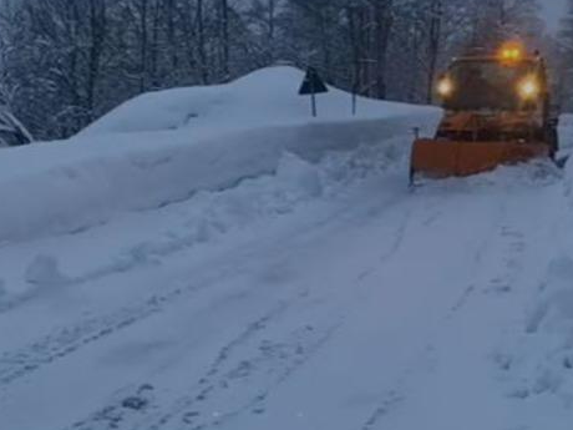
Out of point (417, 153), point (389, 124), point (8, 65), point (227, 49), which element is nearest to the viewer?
point (417, 153)

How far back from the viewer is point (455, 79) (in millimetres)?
16476

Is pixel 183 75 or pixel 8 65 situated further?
pixel 183 75

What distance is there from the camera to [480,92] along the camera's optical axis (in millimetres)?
16327

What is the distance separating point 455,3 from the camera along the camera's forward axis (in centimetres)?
5576

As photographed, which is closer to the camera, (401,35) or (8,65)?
(8,65)

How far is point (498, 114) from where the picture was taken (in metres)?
15.8

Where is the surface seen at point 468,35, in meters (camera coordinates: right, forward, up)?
(11.95, 60.20, 11.75)

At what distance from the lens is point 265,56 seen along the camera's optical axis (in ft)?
181

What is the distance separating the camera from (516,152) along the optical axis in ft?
47.2

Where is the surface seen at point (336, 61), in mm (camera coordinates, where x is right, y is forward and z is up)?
(2831, 51831, 8578)

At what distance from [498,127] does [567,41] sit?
63967 millimetres

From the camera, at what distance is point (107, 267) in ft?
26.1

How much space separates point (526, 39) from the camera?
7159 cm

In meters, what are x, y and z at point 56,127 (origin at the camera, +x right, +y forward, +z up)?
(-11.17, 45.81, 4.25)

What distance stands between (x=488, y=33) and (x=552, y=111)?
4933cm

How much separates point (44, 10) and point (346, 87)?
680 inches

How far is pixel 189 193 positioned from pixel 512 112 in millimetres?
6726

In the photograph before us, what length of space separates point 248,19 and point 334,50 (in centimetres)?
823

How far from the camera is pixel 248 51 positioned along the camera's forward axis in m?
55.6

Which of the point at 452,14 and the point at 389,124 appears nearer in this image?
the point at 389,124

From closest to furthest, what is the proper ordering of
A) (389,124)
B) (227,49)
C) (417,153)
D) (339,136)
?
(417,153) → (339,136) → (389,124) → (227,49)

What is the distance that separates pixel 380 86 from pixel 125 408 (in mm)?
40507
